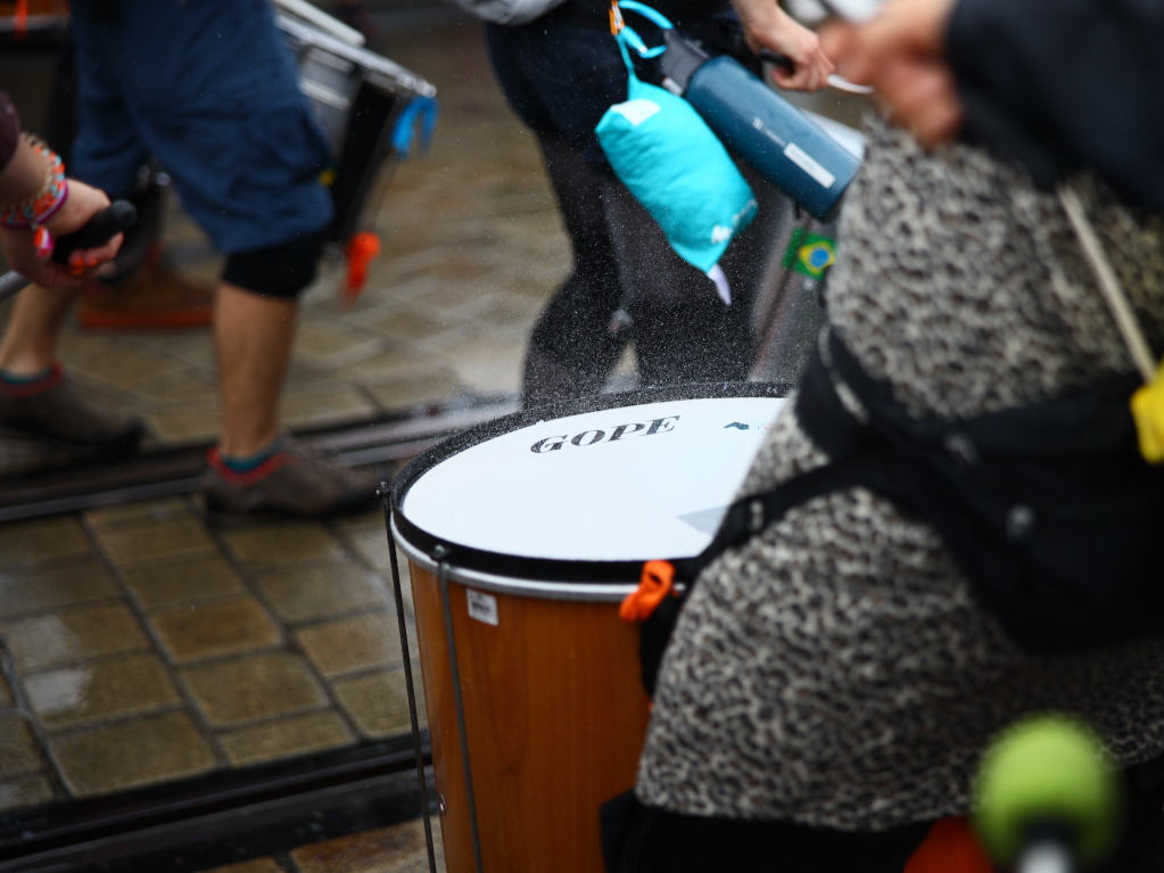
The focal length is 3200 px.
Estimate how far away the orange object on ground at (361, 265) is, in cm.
425.1
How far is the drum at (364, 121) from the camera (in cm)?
423.3
